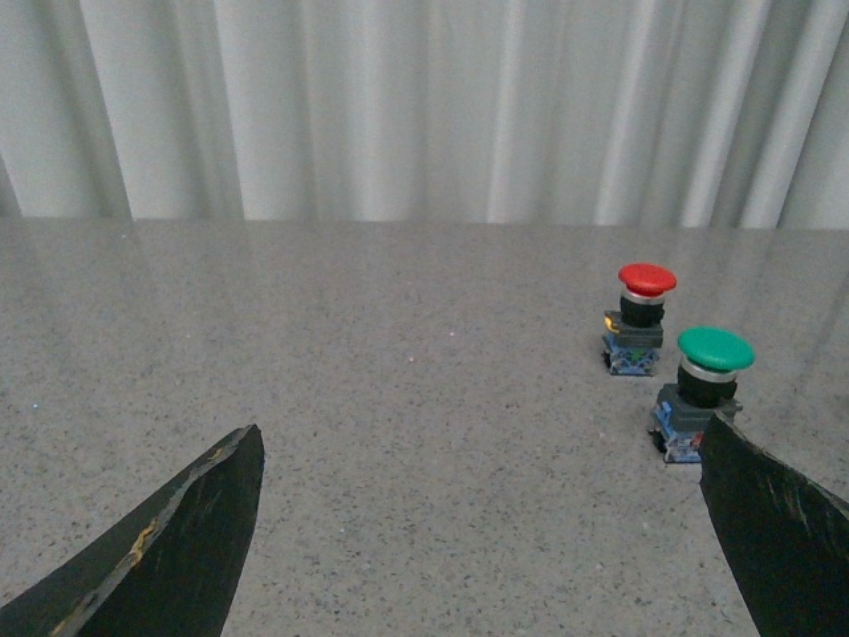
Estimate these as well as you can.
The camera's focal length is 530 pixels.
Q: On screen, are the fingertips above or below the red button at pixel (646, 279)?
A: below
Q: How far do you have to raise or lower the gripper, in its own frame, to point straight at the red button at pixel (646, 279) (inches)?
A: down by 3.2
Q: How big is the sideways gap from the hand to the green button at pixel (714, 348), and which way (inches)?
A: right by 5.8
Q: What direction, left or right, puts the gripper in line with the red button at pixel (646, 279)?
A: right
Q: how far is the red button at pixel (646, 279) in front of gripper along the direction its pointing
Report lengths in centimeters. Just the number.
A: 24.5
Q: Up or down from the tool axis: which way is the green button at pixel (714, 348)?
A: down
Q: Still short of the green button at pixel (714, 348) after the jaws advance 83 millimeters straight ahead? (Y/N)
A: Y
